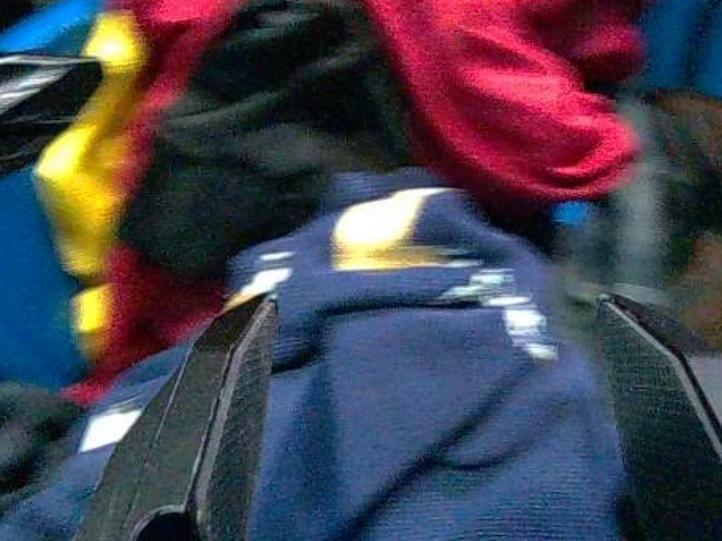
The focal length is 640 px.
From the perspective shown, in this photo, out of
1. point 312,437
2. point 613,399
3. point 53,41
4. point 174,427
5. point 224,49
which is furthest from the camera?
point 53,41

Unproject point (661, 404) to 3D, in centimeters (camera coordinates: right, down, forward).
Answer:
(4.1, 1.8, 8.8)

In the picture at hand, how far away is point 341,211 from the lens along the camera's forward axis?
0.590 feet

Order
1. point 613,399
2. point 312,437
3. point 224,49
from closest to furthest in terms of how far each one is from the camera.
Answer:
point 613,399
point 312,437
point 224,49

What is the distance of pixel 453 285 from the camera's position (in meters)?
0.142

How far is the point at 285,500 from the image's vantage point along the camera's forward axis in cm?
12.6

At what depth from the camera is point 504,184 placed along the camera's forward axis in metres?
0.186

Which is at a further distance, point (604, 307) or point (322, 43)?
point (322, 43)

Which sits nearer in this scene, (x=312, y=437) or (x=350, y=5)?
(x=312, y=437)

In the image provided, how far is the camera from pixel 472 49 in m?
0.181

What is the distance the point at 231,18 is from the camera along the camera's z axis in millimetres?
188

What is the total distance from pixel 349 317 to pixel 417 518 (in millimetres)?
42

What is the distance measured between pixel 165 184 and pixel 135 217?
0.63 inches

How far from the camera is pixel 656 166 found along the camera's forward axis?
7.83 inches

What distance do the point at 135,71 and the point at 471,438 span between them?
162 millimetres

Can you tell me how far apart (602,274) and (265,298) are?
0.374 feet

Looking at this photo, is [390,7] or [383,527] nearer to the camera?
[383,527]

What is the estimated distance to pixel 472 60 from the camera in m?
0.182

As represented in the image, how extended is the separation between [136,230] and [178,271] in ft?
0.060

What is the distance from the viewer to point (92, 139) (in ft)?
0.708

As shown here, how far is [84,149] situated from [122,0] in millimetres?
50

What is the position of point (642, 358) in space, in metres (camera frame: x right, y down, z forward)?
(0.041, 0.013, 0.094)

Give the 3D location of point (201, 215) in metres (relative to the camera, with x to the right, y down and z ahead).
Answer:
(-0.050, -0.017, 0.202)
